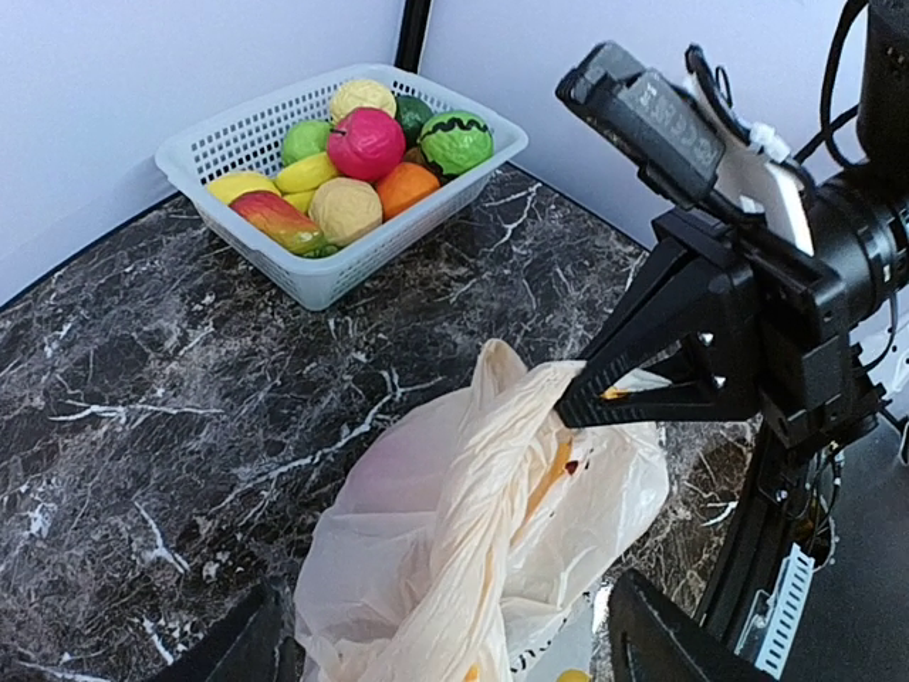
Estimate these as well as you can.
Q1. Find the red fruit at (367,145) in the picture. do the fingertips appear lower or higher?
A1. lower

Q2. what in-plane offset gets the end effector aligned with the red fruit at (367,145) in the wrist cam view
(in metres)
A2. left: 0.075 m, up: 0.082 m

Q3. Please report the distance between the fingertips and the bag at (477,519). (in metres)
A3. 0.066 m

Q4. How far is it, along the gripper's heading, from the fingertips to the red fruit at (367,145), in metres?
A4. 0.405 m

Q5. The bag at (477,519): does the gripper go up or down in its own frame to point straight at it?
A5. down

